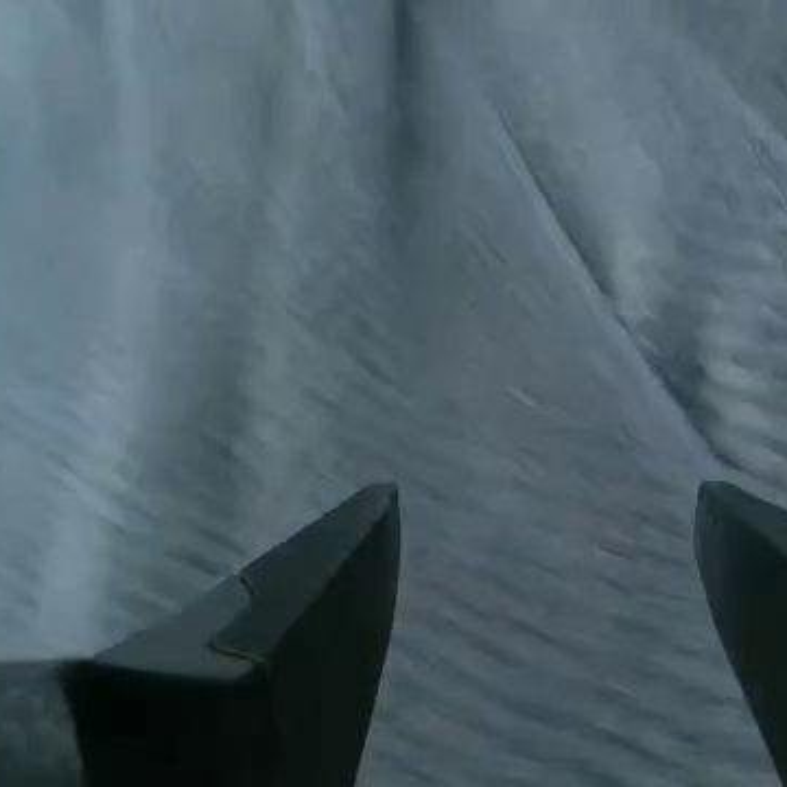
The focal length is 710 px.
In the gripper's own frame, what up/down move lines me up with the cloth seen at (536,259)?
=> up by 23 mm
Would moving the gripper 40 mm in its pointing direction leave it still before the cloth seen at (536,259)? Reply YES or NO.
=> YES
